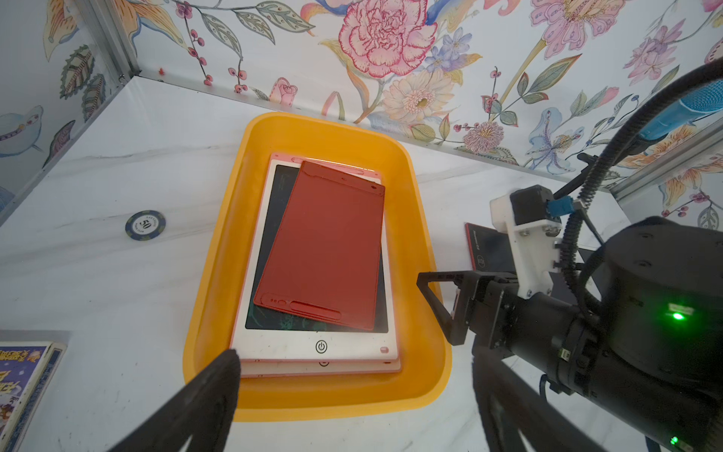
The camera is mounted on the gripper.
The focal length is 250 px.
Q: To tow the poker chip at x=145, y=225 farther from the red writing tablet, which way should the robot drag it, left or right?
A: Left
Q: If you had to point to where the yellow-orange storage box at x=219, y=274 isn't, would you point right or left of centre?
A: Right
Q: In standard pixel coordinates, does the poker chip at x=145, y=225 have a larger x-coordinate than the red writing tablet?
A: No
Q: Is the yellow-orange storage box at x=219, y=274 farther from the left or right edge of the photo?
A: Right
